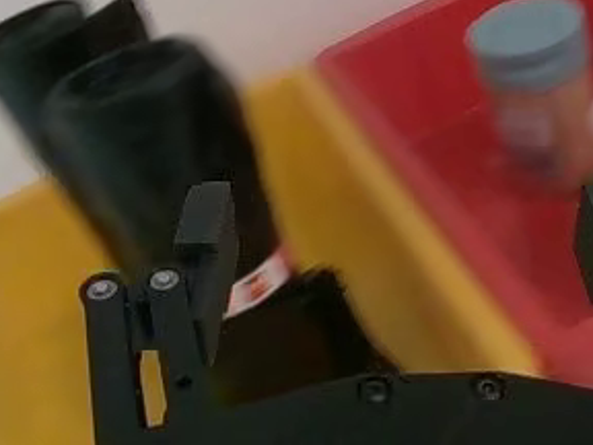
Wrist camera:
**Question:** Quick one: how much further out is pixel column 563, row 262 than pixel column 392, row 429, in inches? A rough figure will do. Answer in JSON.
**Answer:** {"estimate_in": 10}

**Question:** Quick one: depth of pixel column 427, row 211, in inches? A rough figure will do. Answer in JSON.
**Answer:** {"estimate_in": 12}

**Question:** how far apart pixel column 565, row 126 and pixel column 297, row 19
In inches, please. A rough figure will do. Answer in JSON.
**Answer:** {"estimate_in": 7}

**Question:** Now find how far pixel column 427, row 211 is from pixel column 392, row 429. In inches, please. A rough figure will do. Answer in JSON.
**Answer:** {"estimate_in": 8}

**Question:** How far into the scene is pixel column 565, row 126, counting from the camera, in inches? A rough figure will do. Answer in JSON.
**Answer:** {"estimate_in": 15}

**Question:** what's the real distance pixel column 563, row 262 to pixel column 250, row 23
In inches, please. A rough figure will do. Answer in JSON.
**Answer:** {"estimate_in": 9}

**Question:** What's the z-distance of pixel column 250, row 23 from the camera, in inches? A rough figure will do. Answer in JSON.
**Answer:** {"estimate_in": 18}

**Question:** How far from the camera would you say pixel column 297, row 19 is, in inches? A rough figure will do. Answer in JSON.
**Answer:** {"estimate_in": 18}

